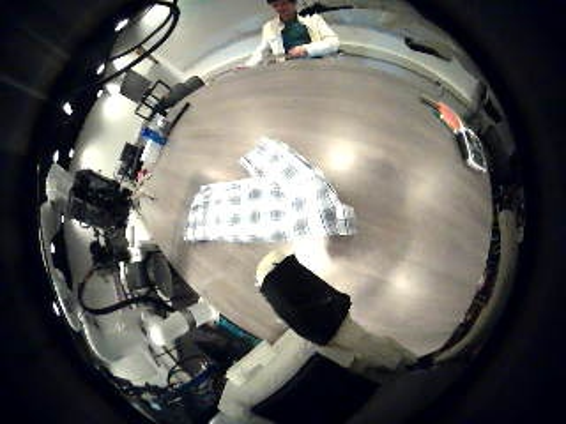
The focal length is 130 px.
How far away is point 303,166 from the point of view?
0.321 meters

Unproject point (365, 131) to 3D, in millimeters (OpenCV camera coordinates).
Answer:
(248, -220, 304)

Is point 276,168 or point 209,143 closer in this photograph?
point 276,168

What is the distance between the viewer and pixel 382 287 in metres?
0.237

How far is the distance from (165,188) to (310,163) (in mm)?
781

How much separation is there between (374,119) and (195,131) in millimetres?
821

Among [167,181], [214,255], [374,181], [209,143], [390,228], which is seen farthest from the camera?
[167,181]

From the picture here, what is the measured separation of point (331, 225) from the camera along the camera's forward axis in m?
0.257

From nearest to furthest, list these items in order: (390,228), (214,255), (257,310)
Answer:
(390,228)
(257,310)
(214,255)

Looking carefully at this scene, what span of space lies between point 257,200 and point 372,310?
0.417 metres

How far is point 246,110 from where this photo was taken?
476mm

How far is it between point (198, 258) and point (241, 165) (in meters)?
0.379

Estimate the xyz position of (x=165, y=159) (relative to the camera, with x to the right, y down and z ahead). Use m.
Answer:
(-0.756, -0.327, 0.689)

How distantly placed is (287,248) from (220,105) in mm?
777

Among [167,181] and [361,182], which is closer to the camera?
[361,182]

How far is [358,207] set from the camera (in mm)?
289

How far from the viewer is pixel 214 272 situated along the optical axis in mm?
406

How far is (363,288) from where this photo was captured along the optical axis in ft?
0.834

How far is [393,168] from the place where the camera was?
26.7 cm

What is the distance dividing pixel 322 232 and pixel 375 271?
0.557 ft

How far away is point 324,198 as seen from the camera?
0.285 meters

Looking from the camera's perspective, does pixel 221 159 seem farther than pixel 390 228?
Yes

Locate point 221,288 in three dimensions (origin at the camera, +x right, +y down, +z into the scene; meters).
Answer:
(-0.190, 0.271, 0.387)
